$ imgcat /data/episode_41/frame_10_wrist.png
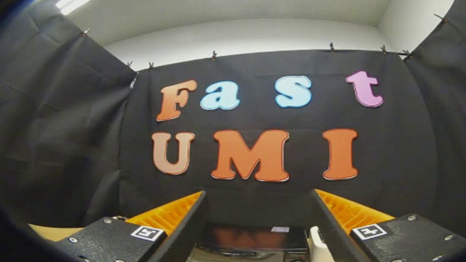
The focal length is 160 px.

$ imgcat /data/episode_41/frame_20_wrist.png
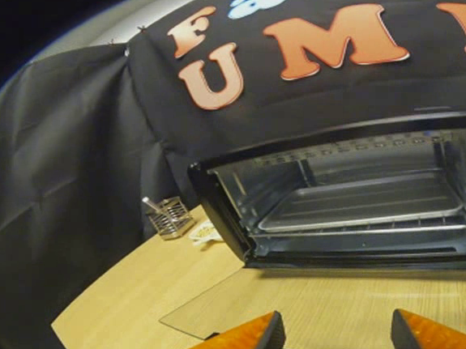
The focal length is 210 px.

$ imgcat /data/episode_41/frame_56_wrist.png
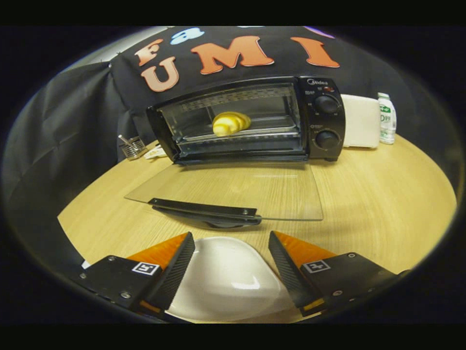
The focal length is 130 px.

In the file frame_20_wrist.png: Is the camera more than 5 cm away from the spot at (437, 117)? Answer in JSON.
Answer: {"estimate": true}
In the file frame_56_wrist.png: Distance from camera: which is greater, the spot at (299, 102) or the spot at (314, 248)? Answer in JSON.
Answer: {"estimate": "spot at (299, 102)"}
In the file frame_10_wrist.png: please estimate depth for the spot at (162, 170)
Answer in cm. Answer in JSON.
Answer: {"estimate_cm": 79.5}
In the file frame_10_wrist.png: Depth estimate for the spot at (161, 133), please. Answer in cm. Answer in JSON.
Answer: {"estimate_cm": 82.4}
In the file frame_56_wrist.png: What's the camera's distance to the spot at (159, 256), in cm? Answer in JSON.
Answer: {"estimate_cm": 7.9}
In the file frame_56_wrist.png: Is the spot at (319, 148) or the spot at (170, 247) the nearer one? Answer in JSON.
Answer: {"estimate": "spot at (170, 247)"}
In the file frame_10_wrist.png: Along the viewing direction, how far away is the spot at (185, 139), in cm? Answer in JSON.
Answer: {"estimate_cm": 80.8}
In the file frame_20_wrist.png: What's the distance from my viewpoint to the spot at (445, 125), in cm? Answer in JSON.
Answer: {"estimate_cm": 8.7}
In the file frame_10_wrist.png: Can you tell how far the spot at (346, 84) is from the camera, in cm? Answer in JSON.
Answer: {"estimate_cm": 66.1}
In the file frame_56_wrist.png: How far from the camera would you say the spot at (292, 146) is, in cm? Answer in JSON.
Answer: {"estimate_cm": 23.7}
